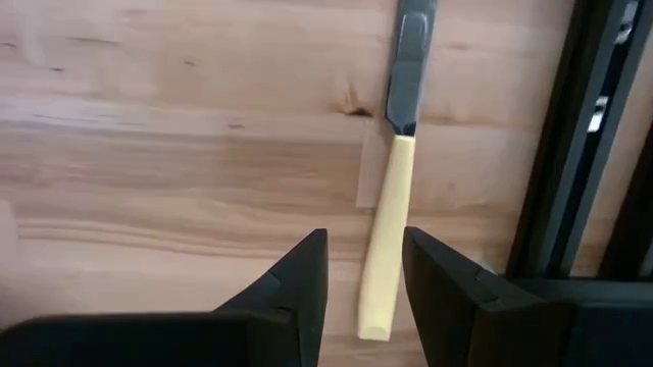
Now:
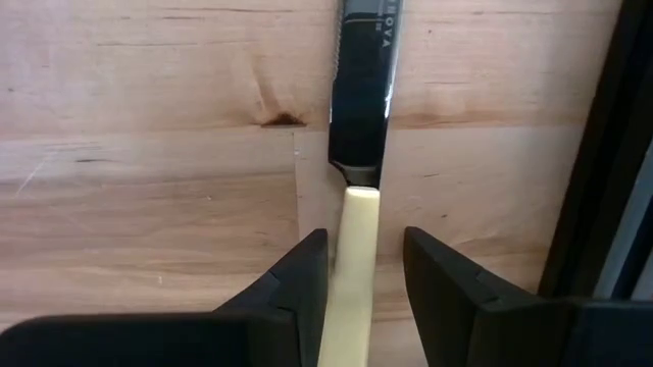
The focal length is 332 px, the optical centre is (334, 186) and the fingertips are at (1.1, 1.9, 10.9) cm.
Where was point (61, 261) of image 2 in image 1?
[198, 194]
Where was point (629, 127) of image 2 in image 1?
[564, 133]
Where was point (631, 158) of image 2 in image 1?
[564, 153]
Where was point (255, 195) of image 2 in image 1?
[336, 158]
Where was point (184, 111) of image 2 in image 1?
[301, 100]
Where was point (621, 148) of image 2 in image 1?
[560, 146]
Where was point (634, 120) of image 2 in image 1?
[566, 129]
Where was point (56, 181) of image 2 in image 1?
[211, 138]
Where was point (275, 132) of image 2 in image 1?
[354, 119]
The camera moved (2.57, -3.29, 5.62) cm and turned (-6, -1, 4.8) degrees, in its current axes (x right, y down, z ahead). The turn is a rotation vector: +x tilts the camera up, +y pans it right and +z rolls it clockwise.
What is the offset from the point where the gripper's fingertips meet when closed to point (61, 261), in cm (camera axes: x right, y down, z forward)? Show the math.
Same point in image 1: (198, 194)
Lens distortion: small
Without the rotation = (198, 194) rotated by (6, 1, -4.8) degrees = (204, 170)
Shift in x = 204 - 61 = 143 px
Pixels from centre = 204 - 334 = -130 px
Depth = (focal length * move right - pixels from centre * move ahead) / shift = (332 * 2.57 - (-130) * 5.62) / 143 = (853.24 - (-730.6)) / 143 = 1583.84 / 143 = 11.1 cm
Right of the camera: about -9.3 cm
Down from the camera: about 2.5 cm
From the fingertips = (right, down, depth) - fingertips = (-9.3, 2.5, 11.1) - (1.1, 1.9, 10.9) = (-10.4, 0.6, 0.2) cm
Is that point where the fingertips would close? no
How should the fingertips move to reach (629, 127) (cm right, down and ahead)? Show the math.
Same point in image 1: (564, 133)
Lens distortion: small
Without the rotation = (564, 133) rotated by (6, 1, -4.8) degrees = (572, 75)
Shift in x = 572 - 629 = -57 px
Pixels from centre = 572 - 334 = 238 px
Depth = (focal length * move right - pixels from centre * move ahead) / shift = (332 * 2.57 - 238 * 5.62) / (-57) = (853.24 - 1337.56) / (-57) = -484.32 / (-57) = 8.5 cm
Right of the camera = (x - centre x) * depth / focal length = (629 - 334) * 8.5 / 332 = 7.6 cm
Down from the camera = (y - centre y) * depth / focal length = (127 - 186) * 8.5 / 332 = -1.5 cm
From the fingertips = (right, down, depth) - fingertips = (7.6, -1.5, 8.5) - (1.1, 1.9, 10.9) = (6.5, -3.4, -2.4) cm
Is that point where the fingertips would close? no
